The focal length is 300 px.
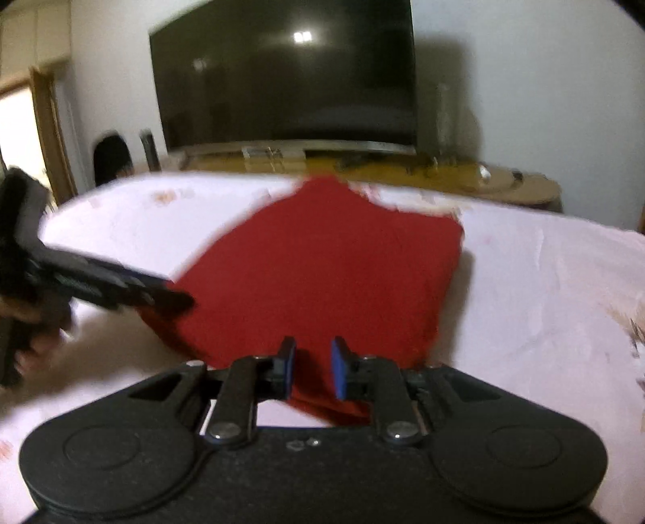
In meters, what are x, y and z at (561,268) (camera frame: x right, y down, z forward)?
(0.281, -0.004, 0.256)

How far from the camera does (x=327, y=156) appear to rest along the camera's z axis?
1003 mm

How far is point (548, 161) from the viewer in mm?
790

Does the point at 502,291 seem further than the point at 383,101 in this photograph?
No

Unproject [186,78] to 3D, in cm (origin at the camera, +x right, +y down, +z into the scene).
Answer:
(-56.8, -85.3, 103.1)

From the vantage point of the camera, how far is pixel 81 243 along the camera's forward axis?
0.398 metres

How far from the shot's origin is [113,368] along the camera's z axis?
0.607 ft

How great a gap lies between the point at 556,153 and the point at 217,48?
1.348m

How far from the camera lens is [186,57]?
0.968m

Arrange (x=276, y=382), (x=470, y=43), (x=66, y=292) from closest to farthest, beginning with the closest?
(x=276, y=382), (x=66, y=292), (x=470, y=43)

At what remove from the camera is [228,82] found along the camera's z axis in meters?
0.965

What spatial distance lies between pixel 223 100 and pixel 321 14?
1.722 ft

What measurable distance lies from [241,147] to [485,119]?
94.6cm

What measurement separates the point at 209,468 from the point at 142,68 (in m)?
2.311

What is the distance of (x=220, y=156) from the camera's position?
124.8 cm

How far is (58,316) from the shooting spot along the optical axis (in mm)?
175

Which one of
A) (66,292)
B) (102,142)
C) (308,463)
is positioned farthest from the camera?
(102,142)

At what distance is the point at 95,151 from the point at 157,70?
1445mm

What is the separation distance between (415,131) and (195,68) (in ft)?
3.086

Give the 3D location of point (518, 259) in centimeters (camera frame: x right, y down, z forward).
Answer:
(22.7, -1.4, 28.0)

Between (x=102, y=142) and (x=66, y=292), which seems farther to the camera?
(x=102, y=142)

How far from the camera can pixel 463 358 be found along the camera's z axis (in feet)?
0.606
